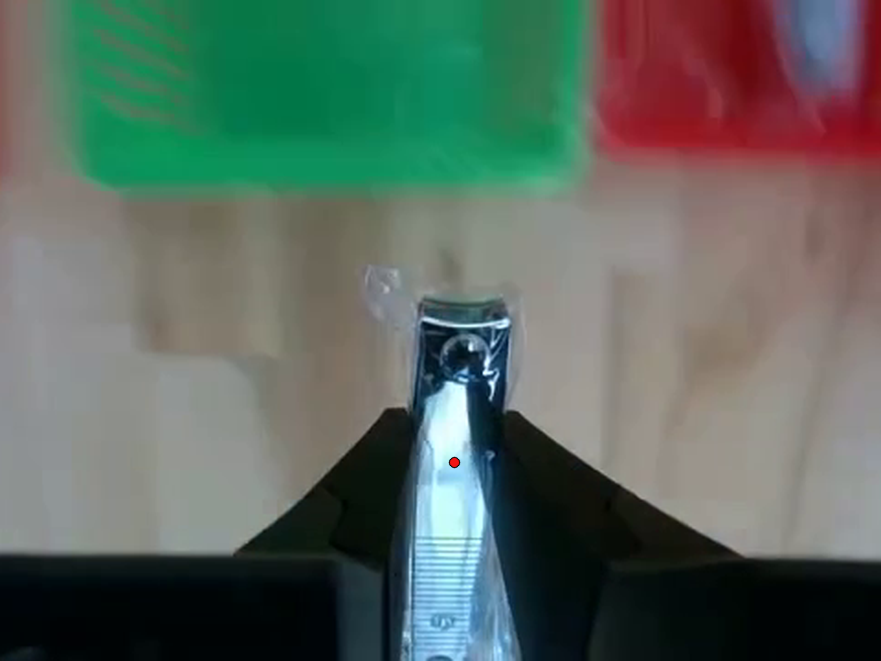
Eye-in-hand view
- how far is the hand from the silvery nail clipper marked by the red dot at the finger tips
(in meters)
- Approximately 0.014 m
